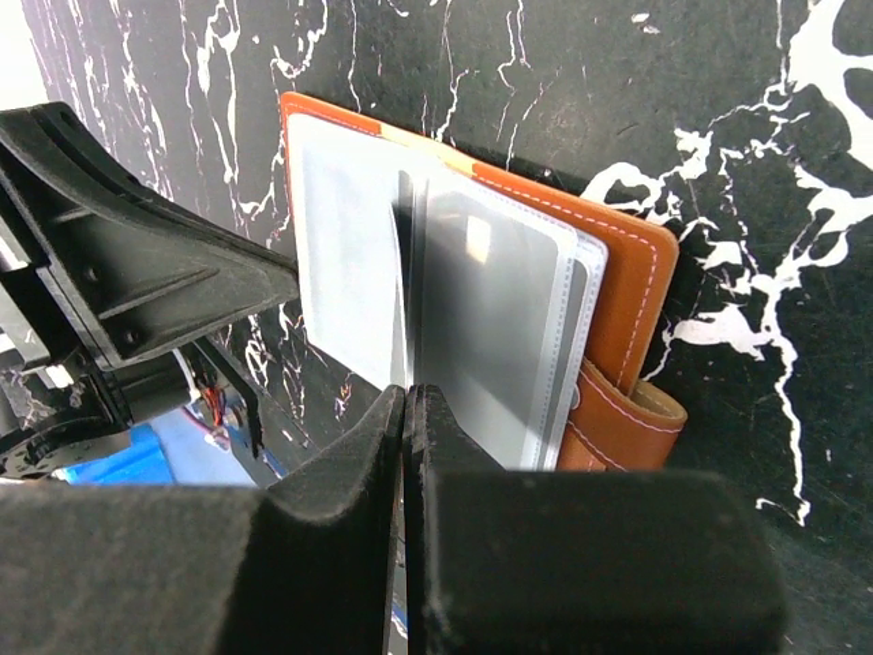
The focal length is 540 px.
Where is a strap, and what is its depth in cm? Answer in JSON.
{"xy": [617, 430], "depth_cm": 13.3}
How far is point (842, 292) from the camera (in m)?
0.098
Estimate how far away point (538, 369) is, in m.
0.143
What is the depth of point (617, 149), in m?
0.119
